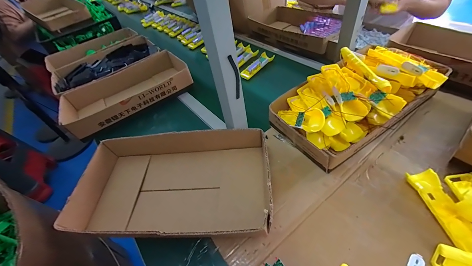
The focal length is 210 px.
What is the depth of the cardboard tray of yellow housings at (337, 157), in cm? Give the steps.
Opposite edges: (303, 153), (432, 60)
Actual span: about 40.9 cm
Span in pixels = sqrt((432 - 303)^2 + (153 - 60)^2) = 159 px
Distance = focal length * actual span / span in pixels = 210 * 40.9 / 159 = 54.0 cm
